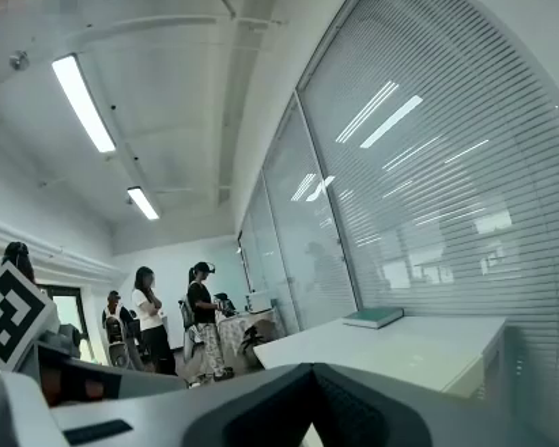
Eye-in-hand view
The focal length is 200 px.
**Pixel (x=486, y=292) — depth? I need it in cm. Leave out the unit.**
40.7

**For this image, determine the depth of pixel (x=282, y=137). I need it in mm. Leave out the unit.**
1831

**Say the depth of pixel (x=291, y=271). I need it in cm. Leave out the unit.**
192.2

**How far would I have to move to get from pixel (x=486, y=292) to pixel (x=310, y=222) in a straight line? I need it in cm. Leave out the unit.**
114.3

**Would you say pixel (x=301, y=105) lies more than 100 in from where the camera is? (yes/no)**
no

